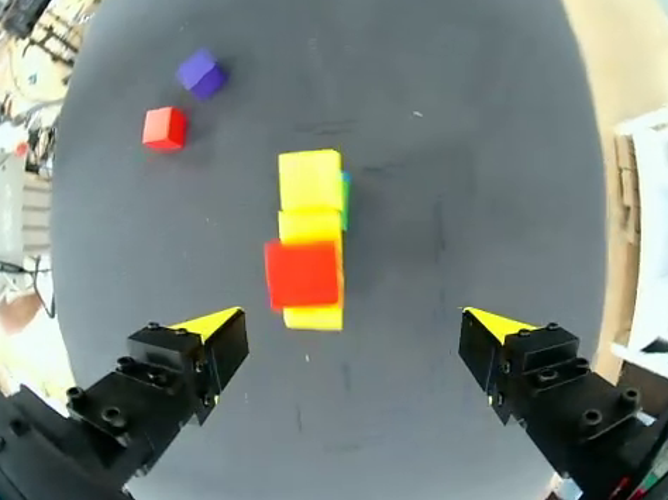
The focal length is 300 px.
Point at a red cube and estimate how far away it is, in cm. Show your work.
Pixel: (303, 271)
Edges: (266, 276), (338, 270)
Size in the image = √((338 − 266)² + (276 − 270)²) = 72 px
Physical size ≈ 3.6 cm
Depth = focal length × physical size ÷ size in the image = 300 × 3.6 ÷ 72 = 15.0 cm
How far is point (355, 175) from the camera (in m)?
0.242
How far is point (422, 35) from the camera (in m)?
0.252
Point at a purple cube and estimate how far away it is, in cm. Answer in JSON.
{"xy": [200, 73], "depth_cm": 20.9}
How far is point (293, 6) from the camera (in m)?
0.247
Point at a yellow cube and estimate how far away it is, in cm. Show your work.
Pixel: (309, 172)
Edges: (279, 180), (341, 180)
Size in the image = 341 − 279 = 62 px
Physical size ≈ 3.2 cm
Depth = focal length × physical size ÷ size in the image = 300 × 3.2 ÷ 62 = 15.5 cm
